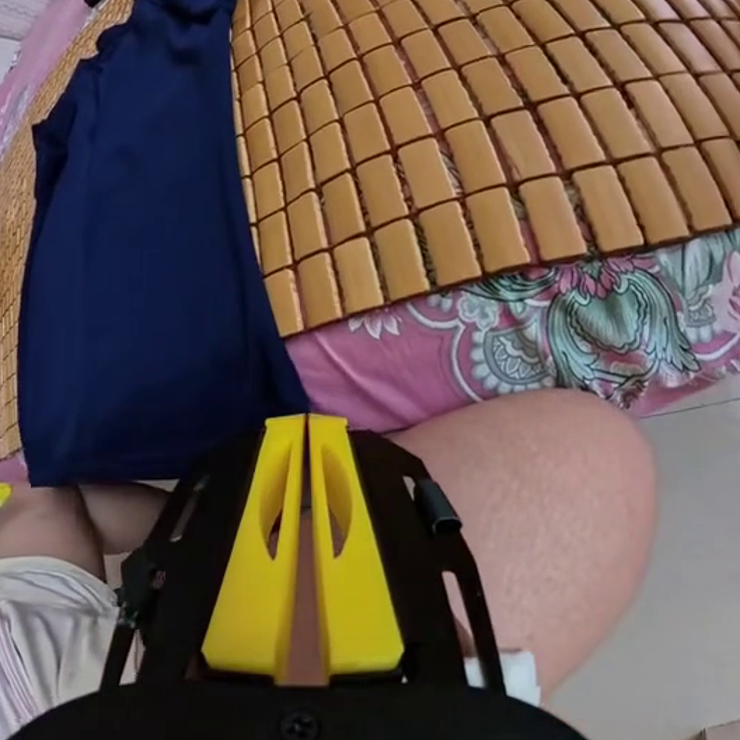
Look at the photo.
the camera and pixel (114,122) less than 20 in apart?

yes

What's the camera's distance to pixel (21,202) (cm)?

Maybe 44.9 cm.

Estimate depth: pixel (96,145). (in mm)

Looks like 318 mm.

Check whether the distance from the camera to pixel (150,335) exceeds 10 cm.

yes

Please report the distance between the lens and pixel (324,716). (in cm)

About 4.0 cm from the camera.

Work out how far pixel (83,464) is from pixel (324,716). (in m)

Somewhere around 0.382 m.

